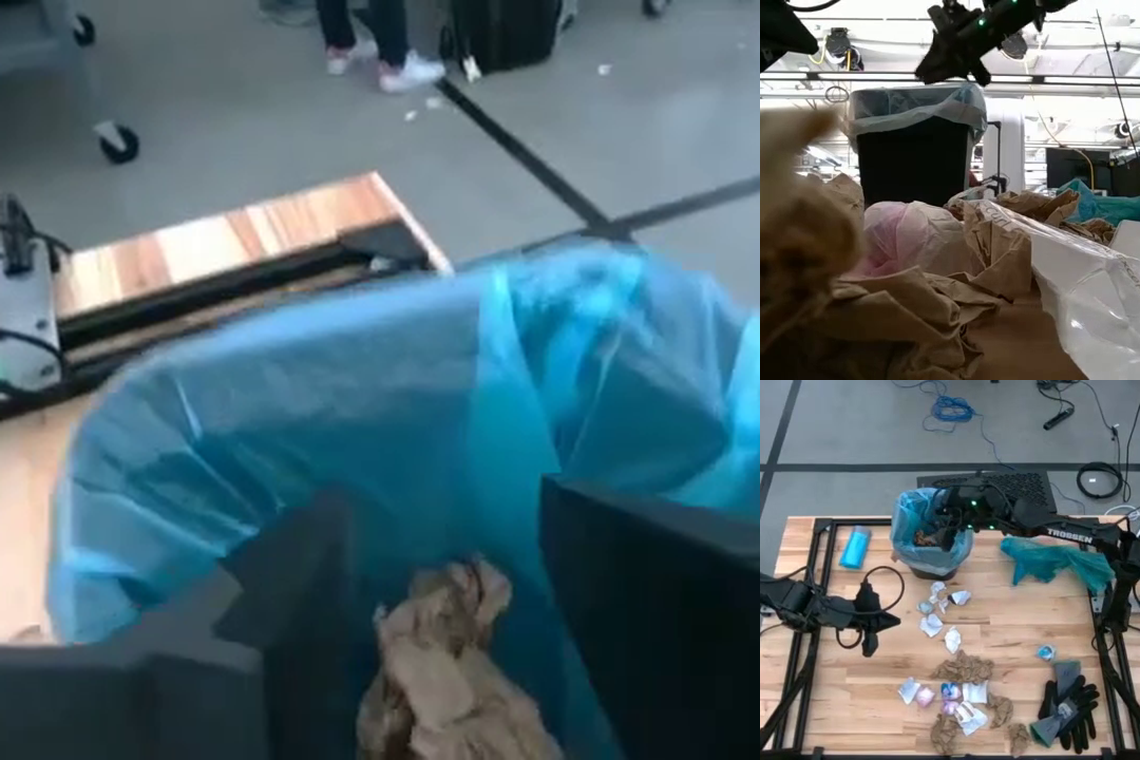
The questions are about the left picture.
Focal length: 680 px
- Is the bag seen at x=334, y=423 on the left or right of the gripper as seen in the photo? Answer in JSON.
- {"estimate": "left"}
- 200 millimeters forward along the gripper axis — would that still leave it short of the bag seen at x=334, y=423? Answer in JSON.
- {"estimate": false}
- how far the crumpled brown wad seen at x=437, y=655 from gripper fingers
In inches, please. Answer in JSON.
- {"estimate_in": 5.4}
